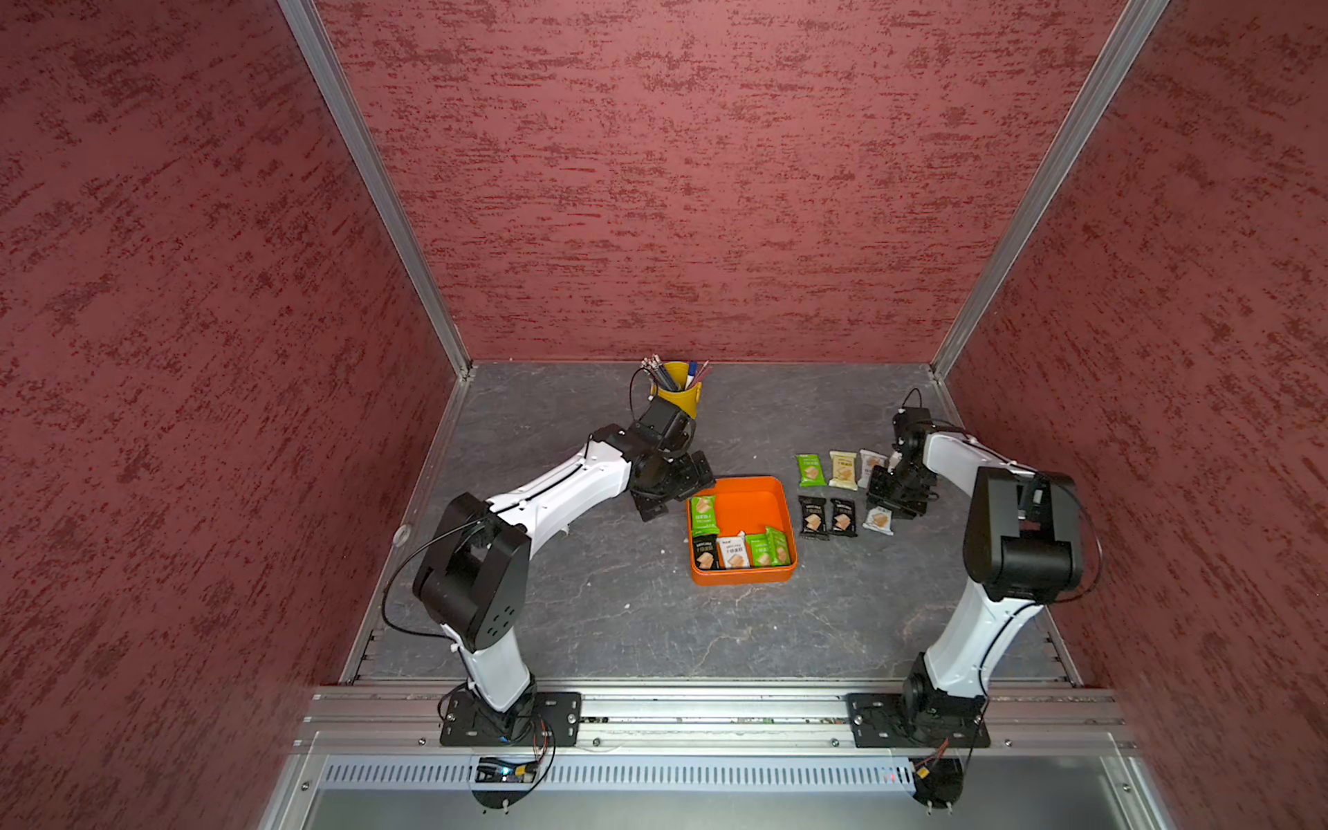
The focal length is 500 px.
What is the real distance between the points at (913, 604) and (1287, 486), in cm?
48.9
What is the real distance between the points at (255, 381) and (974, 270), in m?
1.275
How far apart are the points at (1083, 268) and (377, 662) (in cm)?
133.3
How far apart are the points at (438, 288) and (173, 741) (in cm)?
83.3
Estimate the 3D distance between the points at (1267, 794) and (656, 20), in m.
1.243
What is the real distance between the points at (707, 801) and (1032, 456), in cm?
82.5
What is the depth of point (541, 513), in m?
0.508
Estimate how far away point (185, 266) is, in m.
0.566
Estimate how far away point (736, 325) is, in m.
1.180
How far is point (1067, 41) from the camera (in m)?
0.756
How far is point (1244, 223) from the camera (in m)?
0.602
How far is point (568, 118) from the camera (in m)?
0.827
